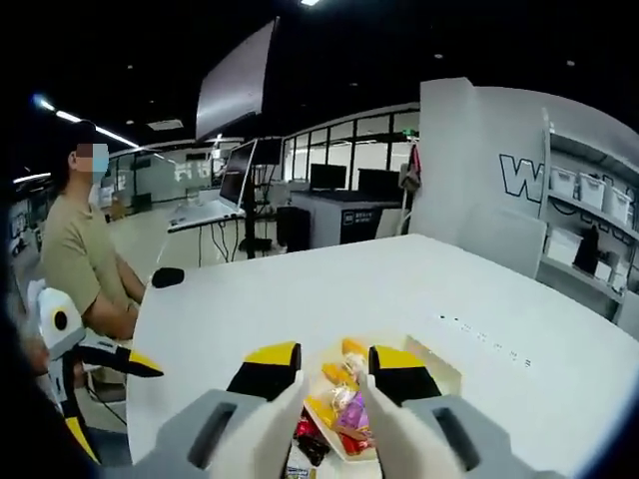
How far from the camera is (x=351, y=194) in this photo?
9.392ft

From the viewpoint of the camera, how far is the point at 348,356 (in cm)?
26.8

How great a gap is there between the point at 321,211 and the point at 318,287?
199.1 centimetres

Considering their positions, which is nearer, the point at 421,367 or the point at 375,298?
the point at 421,367

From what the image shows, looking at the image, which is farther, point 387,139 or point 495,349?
point 387,139

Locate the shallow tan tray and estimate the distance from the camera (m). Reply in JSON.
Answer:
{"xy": [439, 377], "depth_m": 0.238}

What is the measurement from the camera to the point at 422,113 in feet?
7.051

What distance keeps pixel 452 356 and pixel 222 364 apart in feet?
1.231

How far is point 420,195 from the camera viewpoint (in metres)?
2.446

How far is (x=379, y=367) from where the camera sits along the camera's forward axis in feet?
0.266

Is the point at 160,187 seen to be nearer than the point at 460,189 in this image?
No

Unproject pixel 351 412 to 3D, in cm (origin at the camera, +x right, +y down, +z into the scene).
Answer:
(2.2, 17.7, 18.1)

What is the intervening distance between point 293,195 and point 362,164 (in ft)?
6.195

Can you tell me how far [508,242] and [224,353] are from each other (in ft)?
8.616

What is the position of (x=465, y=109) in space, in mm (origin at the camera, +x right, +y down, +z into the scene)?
(1621, -1724, 1731)

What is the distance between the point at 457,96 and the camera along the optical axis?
5.650 ft

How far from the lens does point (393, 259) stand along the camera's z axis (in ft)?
2.294

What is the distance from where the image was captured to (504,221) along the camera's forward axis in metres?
1.764
